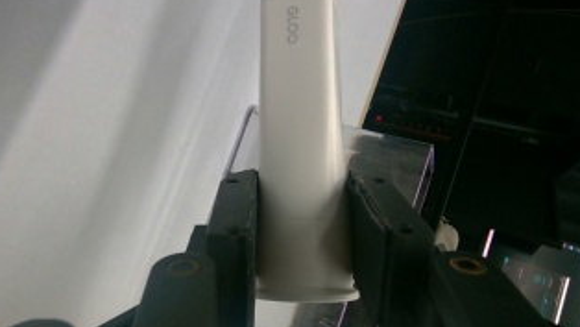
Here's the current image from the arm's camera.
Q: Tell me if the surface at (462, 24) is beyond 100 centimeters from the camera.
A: yep
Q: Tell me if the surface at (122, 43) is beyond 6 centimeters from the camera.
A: yep
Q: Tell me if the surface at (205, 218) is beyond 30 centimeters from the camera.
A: nope
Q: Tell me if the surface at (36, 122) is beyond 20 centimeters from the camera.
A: nope
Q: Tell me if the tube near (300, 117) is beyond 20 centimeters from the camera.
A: nope
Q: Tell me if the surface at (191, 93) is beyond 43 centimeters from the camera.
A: nope
